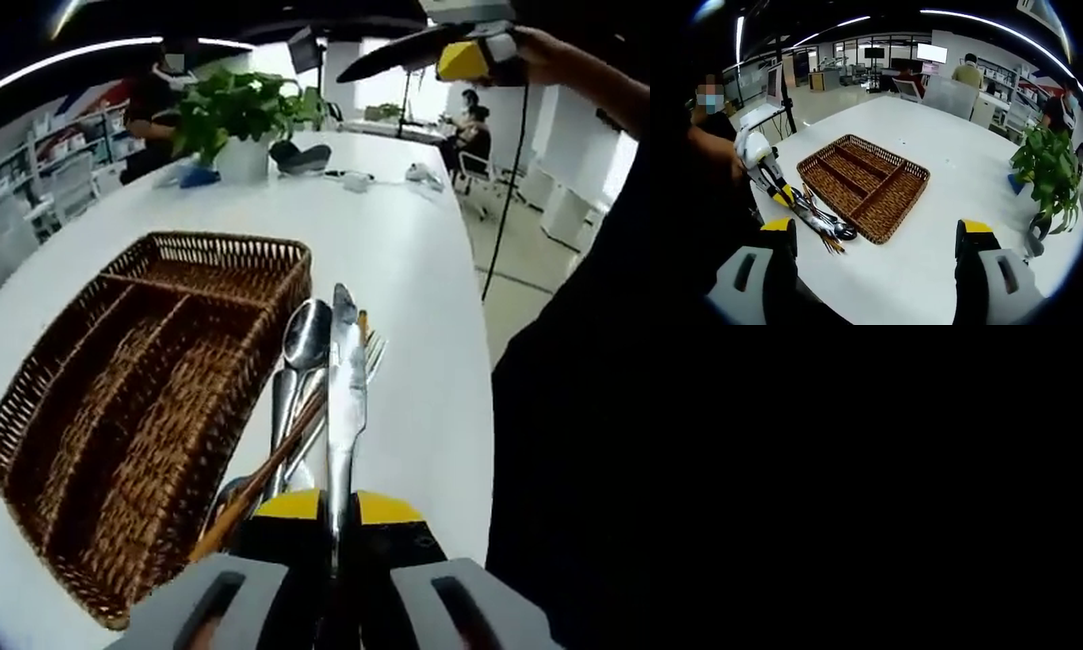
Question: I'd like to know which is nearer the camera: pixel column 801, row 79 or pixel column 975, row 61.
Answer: pixel column 975, row 61

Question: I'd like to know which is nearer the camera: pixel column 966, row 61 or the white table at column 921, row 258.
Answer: white table at column 921, row 258

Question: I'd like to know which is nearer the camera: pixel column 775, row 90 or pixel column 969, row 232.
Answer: pixel column 969, row 232

